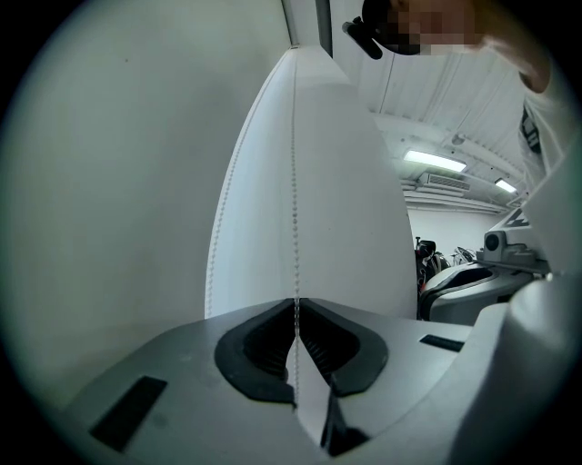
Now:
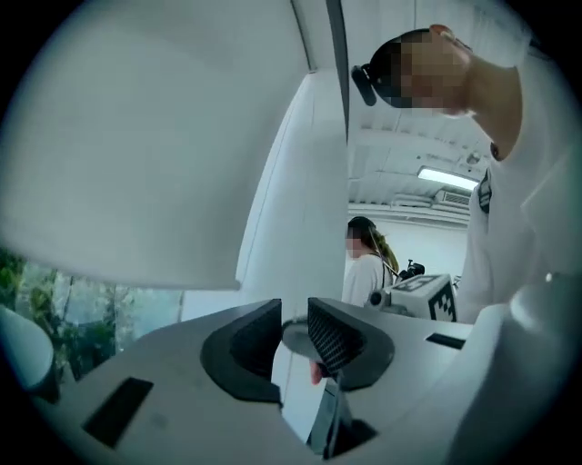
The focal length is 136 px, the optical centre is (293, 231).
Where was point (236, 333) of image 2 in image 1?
on the gripper
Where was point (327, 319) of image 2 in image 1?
on the gripper
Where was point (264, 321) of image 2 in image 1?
on the gripper
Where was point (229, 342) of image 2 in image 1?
on the gripper
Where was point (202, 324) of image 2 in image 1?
on the gripper
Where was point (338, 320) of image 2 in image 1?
on the gripper
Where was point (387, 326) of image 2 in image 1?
on the gripper
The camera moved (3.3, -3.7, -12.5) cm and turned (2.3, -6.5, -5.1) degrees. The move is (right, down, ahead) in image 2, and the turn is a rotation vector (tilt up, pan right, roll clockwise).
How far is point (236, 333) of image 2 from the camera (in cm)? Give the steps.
Match in image 1: it moves with the camera, so can't triangulate
Depth by eye ≈ 5.6 cm
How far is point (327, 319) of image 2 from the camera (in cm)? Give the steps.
Match in image 1: it moves with the camera, so can't triangulate
Depth by eye ≈ 7.1 cm
